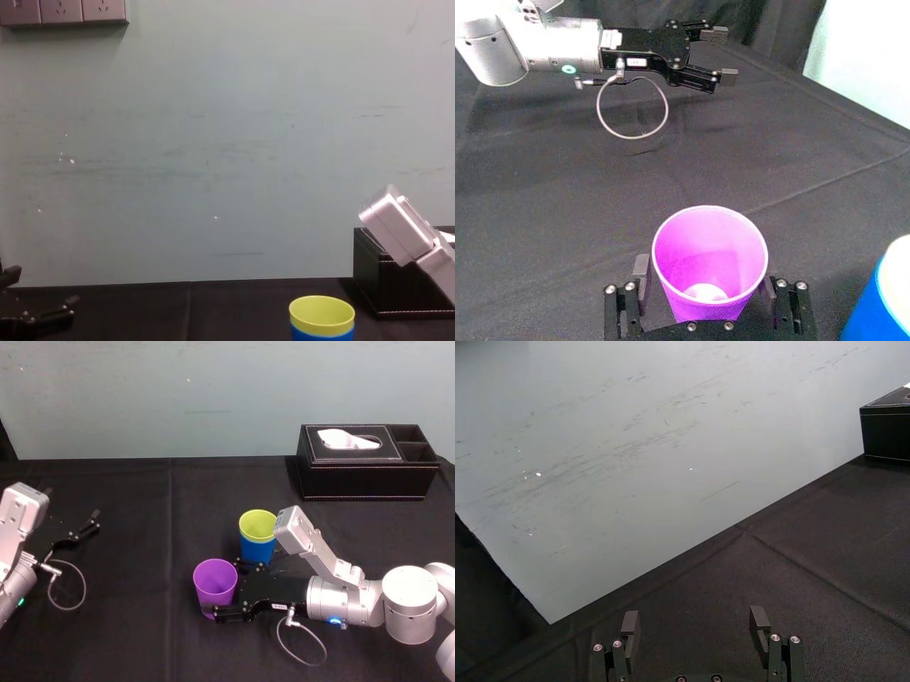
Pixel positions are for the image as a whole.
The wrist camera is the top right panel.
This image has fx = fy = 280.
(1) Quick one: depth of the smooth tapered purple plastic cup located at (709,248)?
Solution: Approximately 7.4 inches
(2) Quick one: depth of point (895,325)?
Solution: Approximately 5.0 inches
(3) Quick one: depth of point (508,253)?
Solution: Approximately 9.8 inches
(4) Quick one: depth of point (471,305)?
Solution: Approximately 8.4 inches
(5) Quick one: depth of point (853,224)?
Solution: Approximately 10.7 inches
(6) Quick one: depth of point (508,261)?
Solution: Approximately 9.6 inches
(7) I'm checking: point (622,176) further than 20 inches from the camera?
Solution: No
